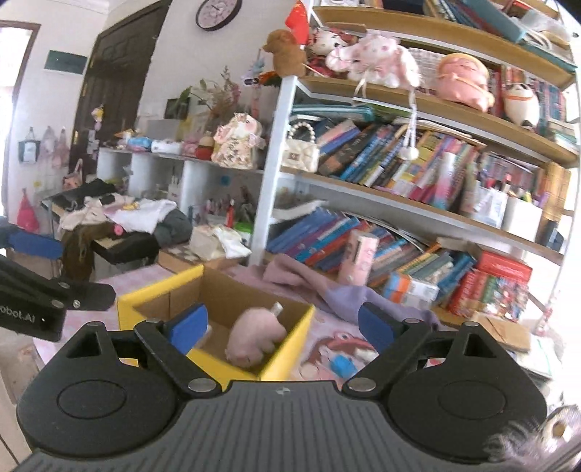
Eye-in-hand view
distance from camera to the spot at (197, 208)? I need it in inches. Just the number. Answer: 43.2
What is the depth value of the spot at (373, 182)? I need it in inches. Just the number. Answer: 29.4
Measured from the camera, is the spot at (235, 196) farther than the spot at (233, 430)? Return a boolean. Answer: true
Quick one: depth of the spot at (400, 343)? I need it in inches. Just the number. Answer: 2.9
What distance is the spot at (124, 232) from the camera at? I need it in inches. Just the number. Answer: 32.3
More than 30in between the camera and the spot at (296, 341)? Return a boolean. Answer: false
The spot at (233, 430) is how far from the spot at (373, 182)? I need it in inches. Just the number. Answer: 30.9
